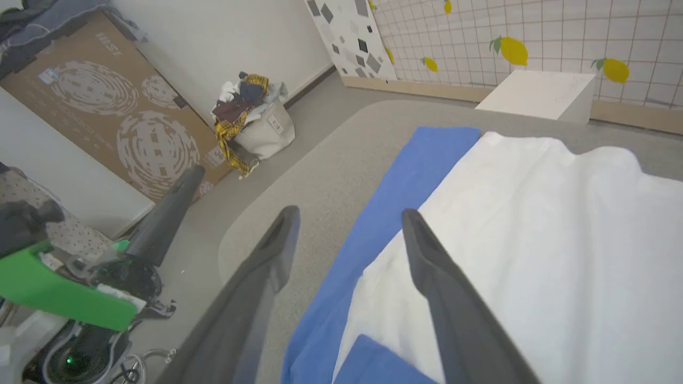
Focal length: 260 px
(1) Quick check: the pale bag @ (261, 128) wider than 0.1 meters? Reply YES or NO.
Solution: YES
(2) The pale bag @ (261, 128), length end to end, in metres?
Solution: around 0.34 meters
(3) distance from camera to the large cardboard box @ (101, 106), in metres?
Solution: around 1.33 meters
